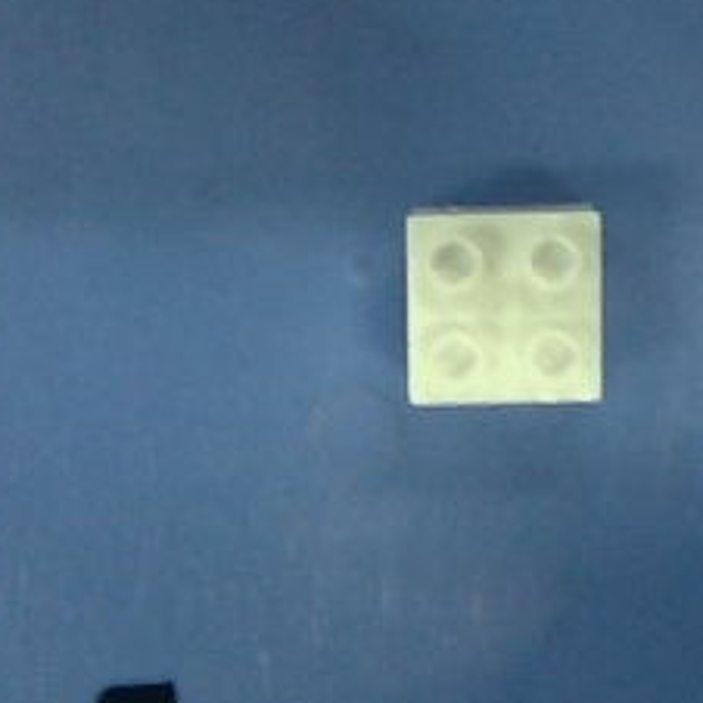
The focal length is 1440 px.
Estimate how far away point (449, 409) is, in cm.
30.2
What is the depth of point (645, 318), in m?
0.301
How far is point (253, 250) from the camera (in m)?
0.297
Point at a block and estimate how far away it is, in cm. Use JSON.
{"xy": [502, 278], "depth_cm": 27.8}
